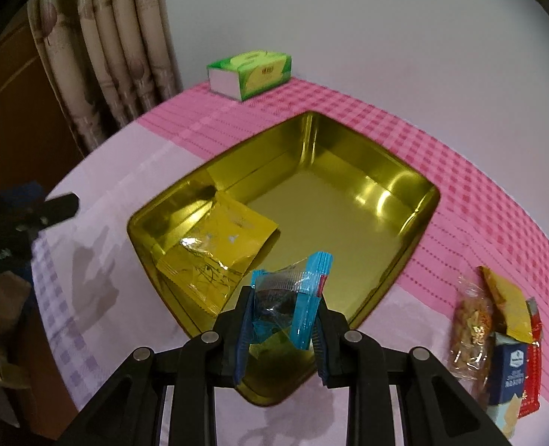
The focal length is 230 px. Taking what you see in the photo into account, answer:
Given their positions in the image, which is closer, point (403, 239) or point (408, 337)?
point (408, 337)

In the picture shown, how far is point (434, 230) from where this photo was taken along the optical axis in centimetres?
21.2

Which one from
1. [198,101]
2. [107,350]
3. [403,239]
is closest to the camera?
[107,350]

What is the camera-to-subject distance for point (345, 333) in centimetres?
7.6

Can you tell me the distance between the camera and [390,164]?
211mm

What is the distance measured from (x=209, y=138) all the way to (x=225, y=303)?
0.23 m

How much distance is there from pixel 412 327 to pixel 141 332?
23.5 cm

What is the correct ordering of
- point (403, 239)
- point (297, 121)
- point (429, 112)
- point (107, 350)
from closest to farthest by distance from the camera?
1. point (107, 350)
2. point (403, 239)
3. point (297, 121)
4. point (429, 112)

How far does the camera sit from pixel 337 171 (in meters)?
0.25

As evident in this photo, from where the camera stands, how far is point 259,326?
0.353ft

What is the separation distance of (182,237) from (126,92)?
2.442 ft

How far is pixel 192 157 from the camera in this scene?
27.5cm

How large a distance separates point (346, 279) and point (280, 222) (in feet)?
0.26

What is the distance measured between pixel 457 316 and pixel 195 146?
36.4cm

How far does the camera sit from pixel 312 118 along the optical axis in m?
0.25

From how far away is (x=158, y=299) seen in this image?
0.18m

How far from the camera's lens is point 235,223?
0.20m

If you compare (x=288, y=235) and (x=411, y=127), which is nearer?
(x=288, y=235)

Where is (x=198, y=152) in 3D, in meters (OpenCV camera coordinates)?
(-0.100, -0.093, 0.281)

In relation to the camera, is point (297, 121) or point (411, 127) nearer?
point (297, 121)

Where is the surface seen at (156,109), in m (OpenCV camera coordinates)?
(-0.229, -0.222, 0.367)

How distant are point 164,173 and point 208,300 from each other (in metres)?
0.18

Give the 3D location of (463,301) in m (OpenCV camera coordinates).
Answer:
(0.183, 0.074, 0.157)
